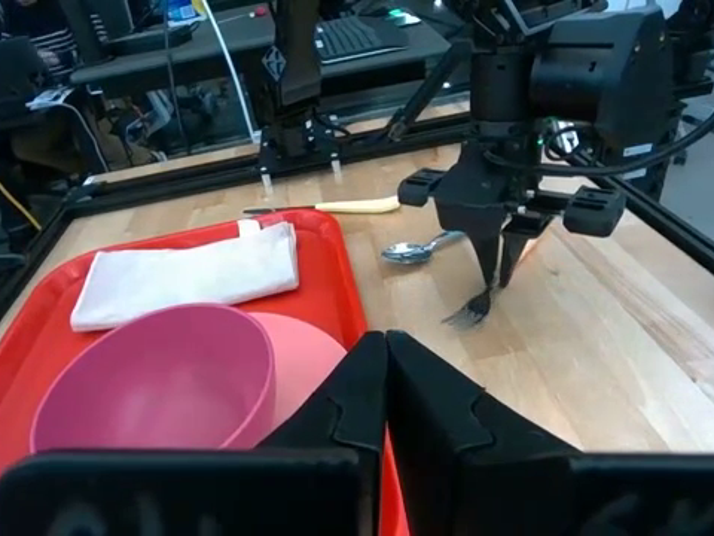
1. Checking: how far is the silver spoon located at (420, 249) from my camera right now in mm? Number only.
501
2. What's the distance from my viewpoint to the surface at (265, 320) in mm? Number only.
427
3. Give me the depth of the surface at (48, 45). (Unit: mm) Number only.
1926
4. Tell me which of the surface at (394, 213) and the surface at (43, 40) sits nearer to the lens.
surface at (394, 213)
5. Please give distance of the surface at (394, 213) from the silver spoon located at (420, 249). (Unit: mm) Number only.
110
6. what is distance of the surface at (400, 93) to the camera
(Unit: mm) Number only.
1021
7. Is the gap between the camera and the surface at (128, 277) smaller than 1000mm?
Yep.
